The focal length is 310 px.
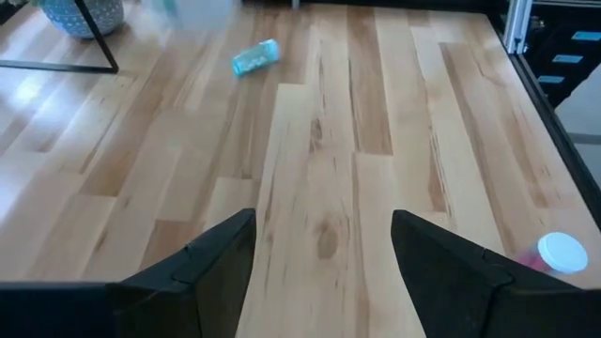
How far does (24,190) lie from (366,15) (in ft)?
1.604

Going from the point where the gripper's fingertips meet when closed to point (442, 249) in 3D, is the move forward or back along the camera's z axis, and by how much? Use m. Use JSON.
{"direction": "back", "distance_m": 0.033}

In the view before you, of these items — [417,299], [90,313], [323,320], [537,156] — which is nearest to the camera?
[90,313]

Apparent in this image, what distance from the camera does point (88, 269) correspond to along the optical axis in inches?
9.65

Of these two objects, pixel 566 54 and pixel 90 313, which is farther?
pixel 566 54

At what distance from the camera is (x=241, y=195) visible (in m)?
0.288

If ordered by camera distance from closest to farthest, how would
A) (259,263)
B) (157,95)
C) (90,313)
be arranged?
(90,313) < (259,263) < (157,95)

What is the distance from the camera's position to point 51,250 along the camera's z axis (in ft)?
0.833

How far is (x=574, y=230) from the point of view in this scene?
0.905 ft

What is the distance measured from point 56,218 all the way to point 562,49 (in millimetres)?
751

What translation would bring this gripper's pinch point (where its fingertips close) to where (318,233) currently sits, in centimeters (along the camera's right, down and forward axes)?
(0.4, 3.5, 15.9)

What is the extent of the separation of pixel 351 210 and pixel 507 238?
0.141 metres

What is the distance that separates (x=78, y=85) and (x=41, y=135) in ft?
0.266

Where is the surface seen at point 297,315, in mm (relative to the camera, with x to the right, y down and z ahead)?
(-4, 110, 231)

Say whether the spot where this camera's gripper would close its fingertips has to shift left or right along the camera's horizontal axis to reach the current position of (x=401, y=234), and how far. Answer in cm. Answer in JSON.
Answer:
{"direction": "right", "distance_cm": 2.2}

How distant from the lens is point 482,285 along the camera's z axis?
0.207 feet

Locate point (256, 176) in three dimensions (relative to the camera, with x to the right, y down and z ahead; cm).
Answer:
(-4.5, 0.5, 30.1)

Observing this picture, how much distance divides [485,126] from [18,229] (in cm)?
47.8

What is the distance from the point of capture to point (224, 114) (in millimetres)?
348

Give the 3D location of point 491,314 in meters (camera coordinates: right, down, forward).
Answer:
(0.038, 0.029, 0.061)

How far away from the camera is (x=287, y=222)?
0.899 ft

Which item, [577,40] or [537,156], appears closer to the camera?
[537,156]

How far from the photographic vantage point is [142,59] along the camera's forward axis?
0.401m

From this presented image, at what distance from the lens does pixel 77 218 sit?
270 mm

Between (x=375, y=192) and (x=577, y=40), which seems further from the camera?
(x=577, y=40)

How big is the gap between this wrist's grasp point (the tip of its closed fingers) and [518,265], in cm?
5.7

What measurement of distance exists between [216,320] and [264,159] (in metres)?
0.251
